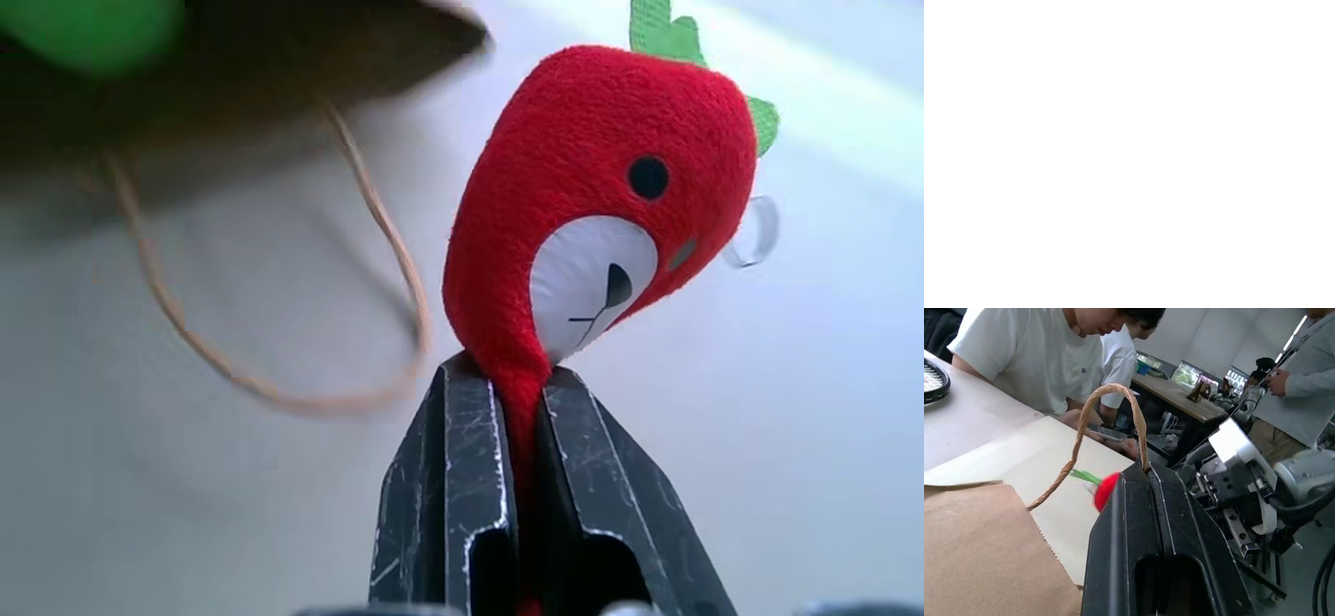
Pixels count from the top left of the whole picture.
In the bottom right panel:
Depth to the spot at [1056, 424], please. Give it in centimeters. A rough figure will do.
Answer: 65 cm.
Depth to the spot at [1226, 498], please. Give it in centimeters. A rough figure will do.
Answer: 23 cm.
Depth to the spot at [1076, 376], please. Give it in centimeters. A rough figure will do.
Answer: 85 cm.
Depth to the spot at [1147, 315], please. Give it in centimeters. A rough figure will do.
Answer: 64 cm.
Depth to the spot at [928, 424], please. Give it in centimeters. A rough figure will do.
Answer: 42 cm.
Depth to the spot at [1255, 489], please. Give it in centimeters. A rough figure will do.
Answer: 23 cm.
